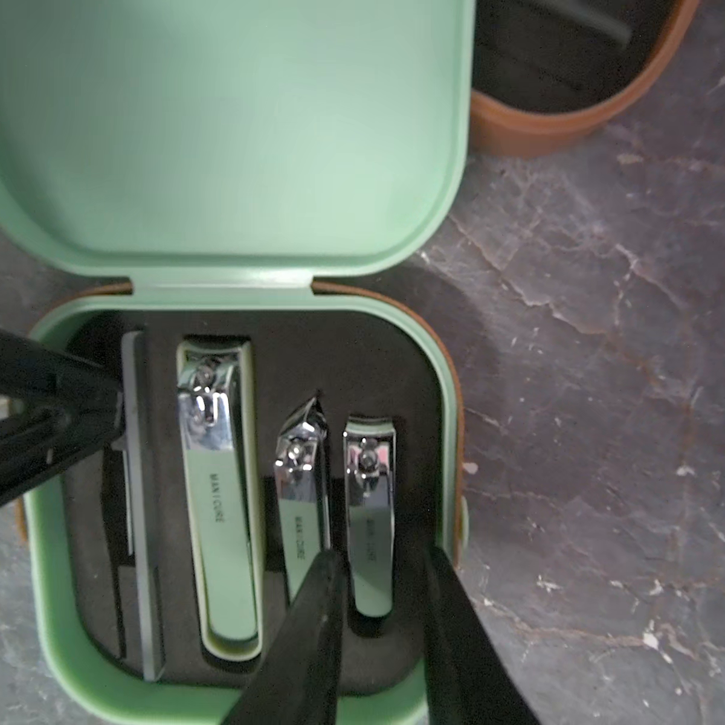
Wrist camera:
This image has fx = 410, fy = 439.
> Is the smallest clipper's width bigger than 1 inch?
Nope.
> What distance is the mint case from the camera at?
4.3 inches.
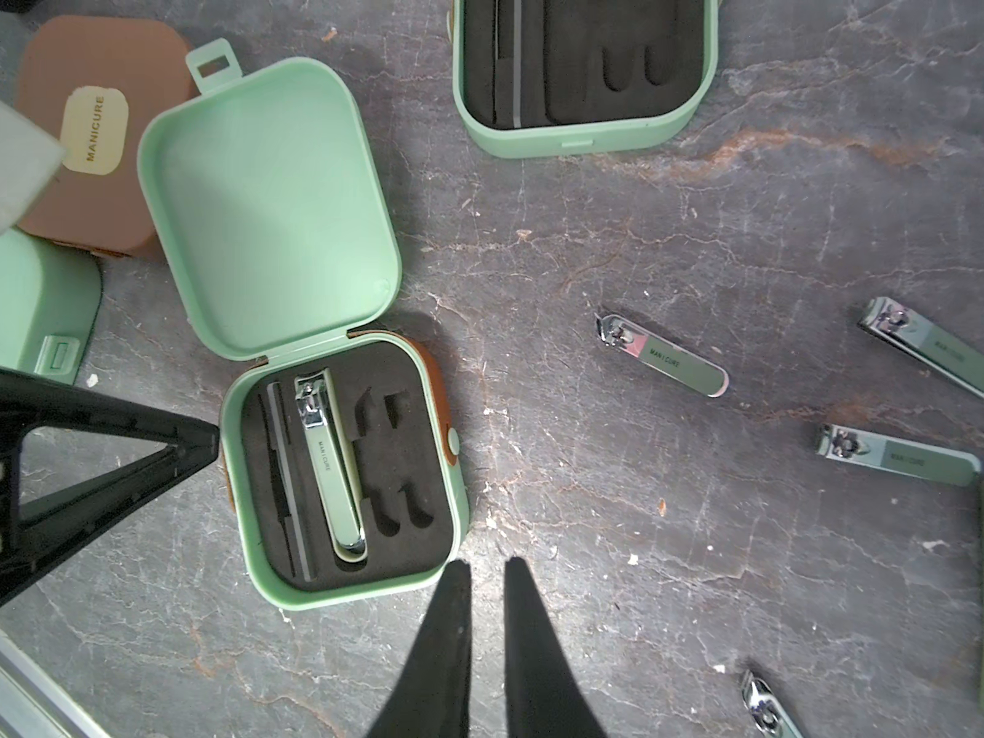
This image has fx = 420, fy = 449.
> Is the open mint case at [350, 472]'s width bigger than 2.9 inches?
Yep.
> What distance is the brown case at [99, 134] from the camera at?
8.2 inches.
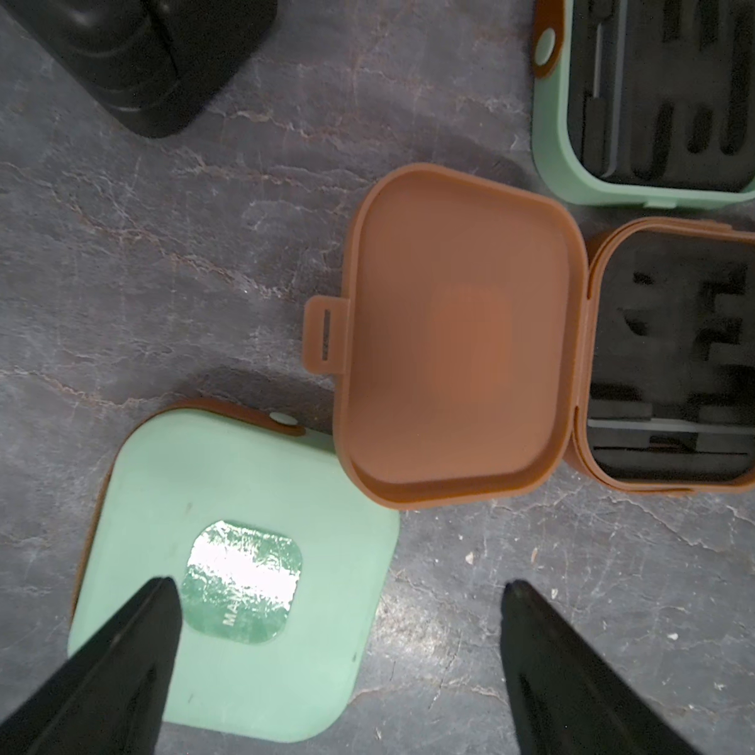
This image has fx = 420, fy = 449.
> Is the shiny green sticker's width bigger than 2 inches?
Nope.
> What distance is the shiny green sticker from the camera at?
6.0 inches.
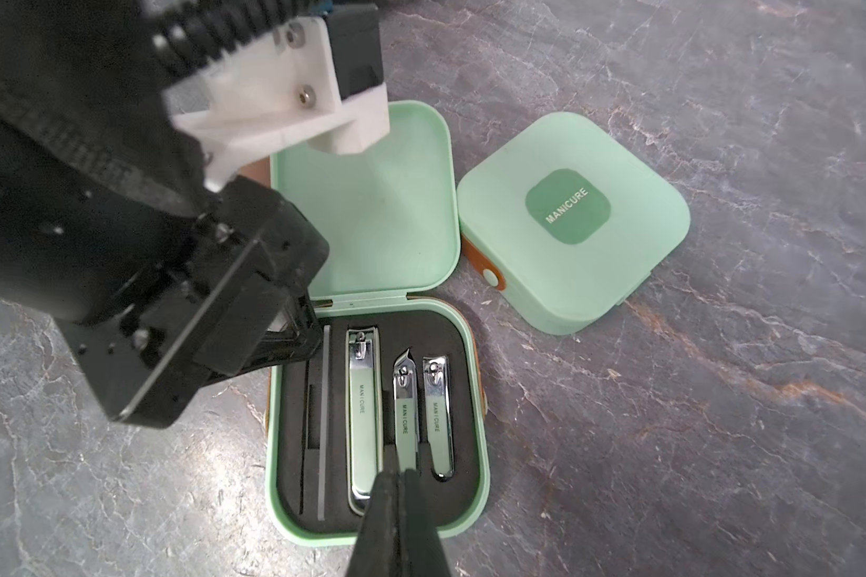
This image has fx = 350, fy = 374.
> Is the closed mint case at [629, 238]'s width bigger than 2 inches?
Yep.
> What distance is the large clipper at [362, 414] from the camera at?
7.2 inches.
